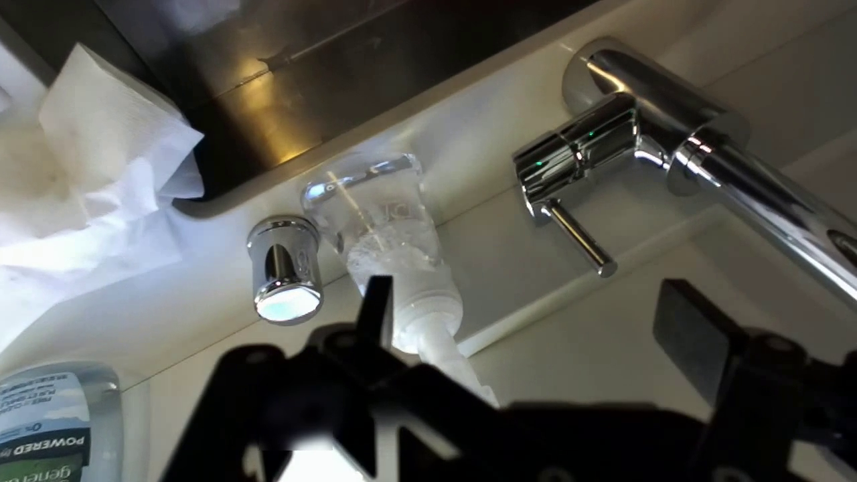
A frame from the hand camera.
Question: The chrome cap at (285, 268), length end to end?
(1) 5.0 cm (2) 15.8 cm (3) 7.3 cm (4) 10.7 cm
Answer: 3

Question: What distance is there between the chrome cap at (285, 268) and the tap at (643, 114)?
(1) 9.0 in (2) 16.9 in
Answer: 1

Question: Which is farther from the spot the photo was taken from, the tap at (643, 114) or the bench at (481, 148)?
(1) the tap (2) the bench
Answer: 2

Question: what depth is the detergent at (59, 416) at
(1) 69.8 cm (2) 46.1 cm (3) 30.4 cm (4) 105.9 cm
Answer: 3

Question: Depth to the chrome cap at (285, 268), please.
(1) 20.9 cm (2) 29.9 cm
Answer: 2

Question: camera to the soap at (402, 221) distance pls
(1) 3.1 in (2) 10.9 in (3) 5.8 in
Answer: 2

